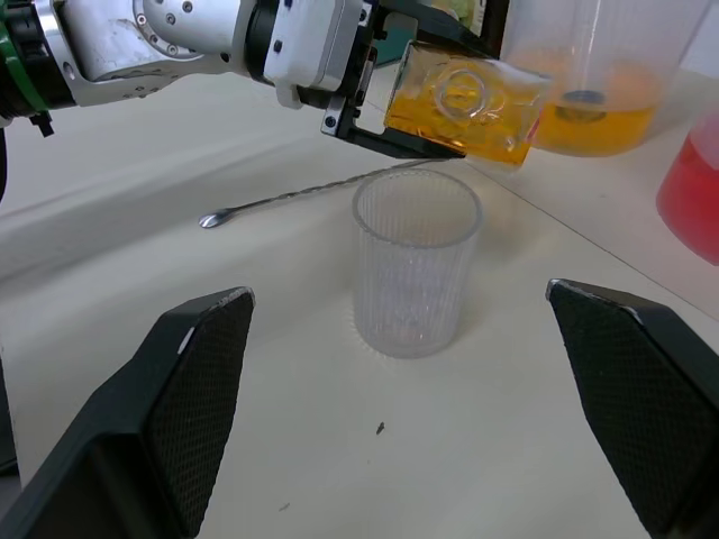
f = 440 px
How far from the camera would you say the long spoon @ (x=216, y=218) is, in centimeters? About 35.7 cm.
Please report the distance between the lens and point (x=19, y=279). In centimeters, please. About 30.8 cm.
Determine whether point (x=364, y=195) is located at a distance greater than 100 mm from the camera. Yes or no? Yes.
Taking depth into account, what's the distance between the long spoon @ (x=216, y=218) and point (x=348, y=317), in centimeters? About 14.6 cm.
